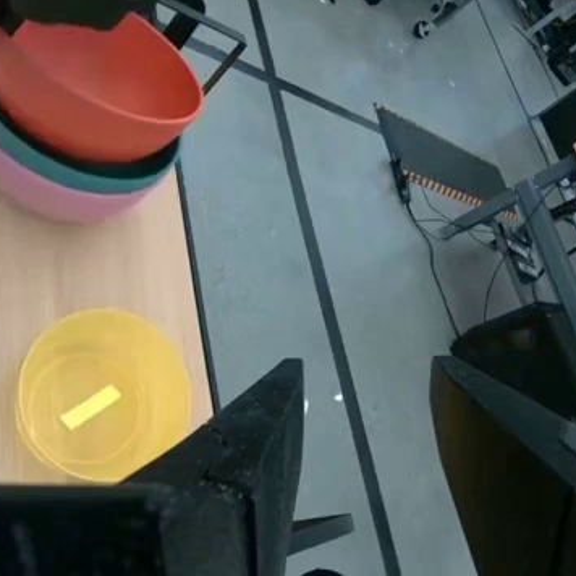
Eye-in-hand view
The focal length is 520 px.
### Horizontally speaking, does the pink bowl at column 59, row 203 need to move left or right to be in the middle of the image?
right

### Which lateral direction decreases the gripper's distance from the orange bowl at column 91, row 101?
left

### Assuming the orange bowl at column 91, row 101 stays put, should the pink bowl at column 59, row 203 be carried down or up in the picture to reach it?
up

